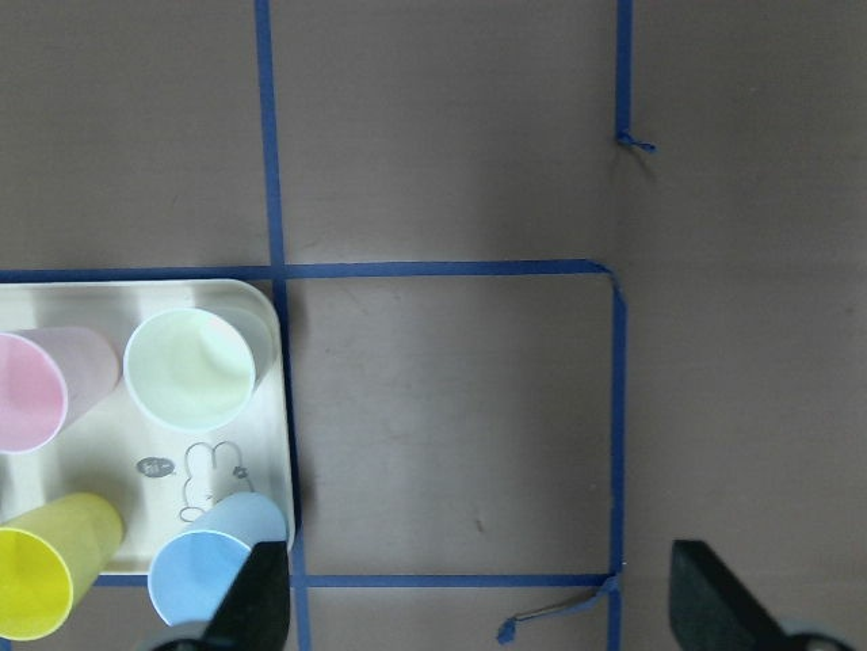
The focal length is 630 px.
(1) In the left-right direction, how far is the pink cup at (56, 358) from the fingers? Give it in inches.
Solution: 10 inches to the left
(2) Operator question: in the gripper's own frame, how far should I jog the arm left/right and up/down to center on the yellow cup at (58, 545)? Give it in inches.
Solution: 10 inches to the left; 4 inches down
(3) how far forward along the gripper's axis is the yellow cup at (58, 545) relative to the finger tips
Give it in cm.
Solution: 22 centimeters
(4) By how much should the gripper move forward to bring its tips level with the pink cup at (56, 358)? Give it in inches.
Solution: 9 inches
